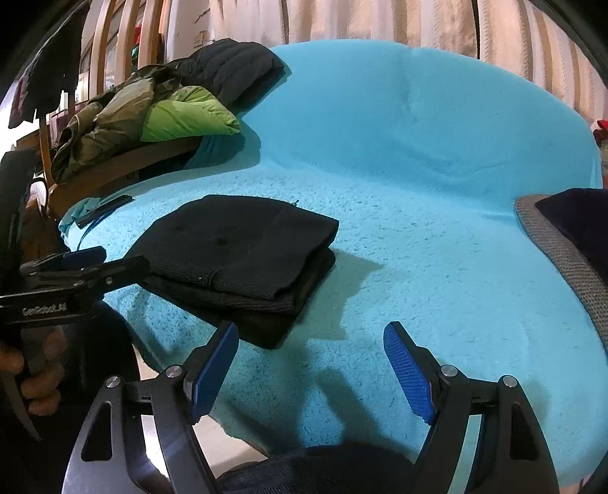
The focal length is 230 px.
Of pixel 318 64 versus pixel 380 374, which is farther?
pixel 318 64

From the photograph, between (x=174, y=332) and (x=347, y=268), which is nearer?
(x=174, y=332)

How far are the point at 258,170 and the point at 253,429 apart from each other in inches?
26.17

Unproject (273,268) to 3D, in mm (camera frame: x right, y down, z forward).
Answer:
(-29, 6, 190)

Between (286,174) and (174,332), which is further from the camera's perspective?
(286,174)

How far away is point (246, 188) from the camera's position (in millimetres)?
487

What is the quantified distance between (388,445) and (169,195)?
0.58 metres

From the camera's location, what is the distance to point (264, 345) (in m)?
0.18

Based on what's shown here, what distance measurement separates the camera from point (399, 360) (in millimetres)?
93

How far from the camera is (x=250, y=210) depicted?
252 millimetres

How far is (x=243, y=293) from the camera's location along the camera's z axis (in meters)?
0.17

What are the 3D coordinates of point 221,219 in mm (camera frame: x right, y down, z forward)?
(-97, -46, 242)

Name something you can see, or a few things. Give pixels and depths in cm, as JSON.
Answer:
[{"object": "pants", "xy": [243, 258], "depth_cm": 19.8}]

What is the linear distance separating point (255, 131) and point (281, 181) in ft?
1.04

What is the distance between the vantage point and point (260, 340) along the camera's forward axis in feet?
0.58

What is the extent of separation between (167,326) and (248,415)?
0.11 meters

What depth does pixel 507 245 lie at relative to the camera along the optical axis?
339mm

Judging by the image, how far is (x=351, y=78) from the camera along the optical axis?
1.703 feet
